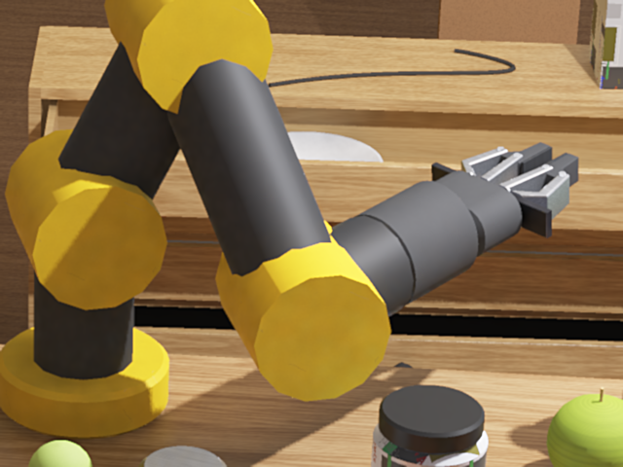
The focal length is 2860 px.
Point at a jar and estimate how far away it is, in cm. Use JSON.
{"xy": [429, 429], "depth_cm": 170.9}
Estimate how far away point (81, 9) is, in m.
4.56
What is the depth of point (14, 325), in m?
3.56
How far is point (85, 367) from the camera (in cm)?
196.1
